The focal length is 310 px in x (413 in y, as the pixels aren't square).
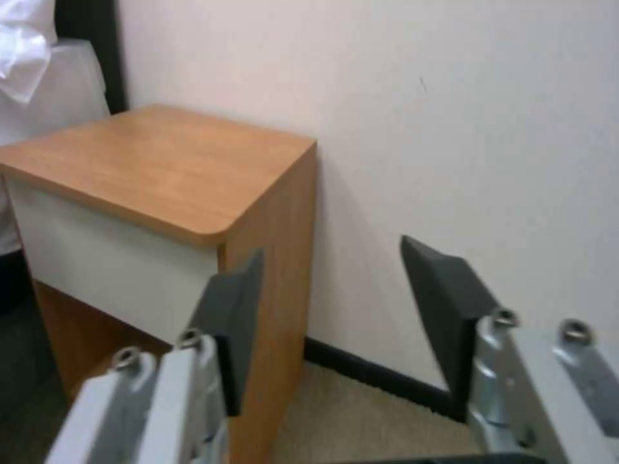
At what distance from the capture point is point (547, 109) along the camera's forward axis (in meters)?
0.48

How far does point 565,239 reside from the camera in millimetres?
528

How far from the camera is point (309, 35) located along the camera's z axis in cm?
56.1

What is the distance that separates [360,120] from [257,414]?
1.419ft

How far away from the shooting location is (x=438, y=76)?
514 millimetres

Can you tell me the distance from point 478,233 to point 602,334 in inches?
10.07

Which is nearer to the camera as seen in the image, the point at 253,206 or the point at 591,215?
the point at 253,206

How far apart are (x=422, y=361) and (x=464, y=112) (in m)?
0.41

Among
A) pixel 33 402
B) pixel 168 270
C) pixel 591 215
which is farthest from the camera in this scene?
pixel 33 402

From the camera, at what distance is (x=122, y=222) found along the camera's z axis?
1.257 ft

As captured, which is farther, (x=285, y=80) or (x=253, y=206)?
(x=285, y=80)

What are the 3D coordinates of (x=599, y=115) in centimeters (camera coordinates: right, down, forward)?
(42.7, -13.2, 46.1)

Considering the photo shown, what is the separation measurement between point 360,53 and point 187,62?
14.31 inches

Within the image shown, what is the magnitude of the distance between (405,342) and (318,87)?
45.1 cm

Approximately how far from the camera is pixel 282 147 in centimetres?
55.3

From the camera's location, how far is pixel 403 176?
58.6cm

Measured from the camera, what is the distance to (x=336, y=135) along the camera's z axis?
603mm

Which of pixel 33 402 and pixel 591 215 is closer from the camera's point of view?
pixel 591 215

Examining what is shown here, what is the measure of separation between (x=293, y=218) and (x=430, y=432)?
481mm

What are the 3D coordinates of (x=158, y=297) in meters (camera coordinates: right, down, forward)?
(-0.201, 0.063, 0.410)

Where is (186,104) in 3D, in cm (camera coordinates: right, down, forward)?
(-27.4, -21.4, 68.9)

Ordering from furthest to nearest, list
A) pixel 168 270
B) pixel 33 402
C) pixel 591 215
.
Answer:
pixel 33 402, pixel 591 215, pixel 168 270

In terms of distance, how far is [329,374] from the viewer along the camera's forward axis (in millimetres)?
780
